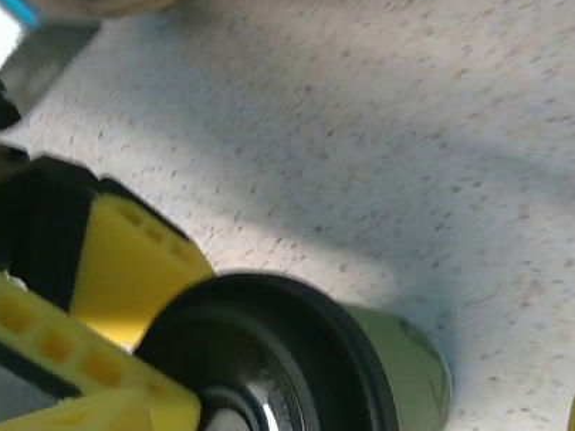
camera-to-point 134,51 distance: 37 centimetres
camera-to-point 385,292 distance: 25 centimetres
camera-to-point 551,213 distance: 22 centimetres
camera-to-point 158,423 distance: 13 centimetres
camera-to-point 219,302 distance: 15 centimetres
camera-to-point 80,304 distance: 20 centimetres
